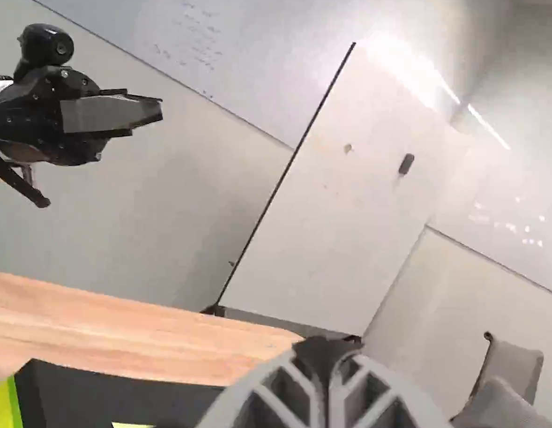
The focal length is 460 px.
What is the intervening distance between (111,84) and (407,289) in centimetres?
222.1

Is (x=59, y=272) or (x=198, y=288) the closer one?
(x=59, y=272)

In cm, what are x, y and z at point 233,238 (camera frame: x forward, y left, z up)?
(251.3, 23.9, -12.7)

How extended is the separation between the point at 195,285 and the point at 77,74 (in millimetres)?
2191

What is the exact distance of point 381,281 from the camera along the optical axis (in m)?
2.928

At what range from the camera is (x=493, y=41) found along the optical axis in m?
3.056

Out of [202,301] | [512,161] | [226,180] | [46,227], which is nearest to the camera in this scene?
[46,227]

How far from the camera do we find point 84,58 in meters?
1.808

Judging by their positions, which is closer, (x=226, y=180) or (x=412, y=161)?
(x=226, y=180)

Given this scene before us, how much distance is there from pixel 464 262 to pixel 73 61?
2.427 meters

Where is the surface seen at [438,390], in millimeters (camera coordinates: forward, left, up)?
(2663, -995, -1090)

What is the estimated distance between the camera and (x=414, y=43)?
2.678 m

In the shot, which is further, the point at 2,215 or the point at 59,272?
the point at 59,272

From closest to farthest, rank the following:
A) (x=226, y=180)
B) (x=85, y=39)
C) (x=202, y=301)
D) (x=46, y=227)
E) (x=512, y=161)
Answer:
(x=85, y=39)
(x=46, y=227)
(x=226, y=180)
(x=202, y=301)
(x=512, y=161)

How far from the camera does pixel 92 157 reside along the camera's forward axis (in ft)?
1.223

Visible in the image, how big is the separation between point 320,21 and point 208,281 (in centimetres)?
150.3

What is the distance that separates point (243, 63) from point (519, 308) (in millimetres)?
2041

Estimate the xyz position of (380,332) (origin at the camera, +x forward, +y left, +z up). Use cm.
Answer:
(309.5, -72.0, -82.1)

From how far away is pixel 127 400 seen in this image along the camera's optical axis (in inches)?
13.38

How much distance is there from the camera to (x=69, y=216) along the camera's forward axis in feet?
6.578

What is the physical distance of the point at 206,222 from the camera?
238.8cm

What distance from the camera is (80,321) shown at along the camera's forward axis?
0.734m

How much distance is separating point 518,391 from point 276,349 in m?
1.293
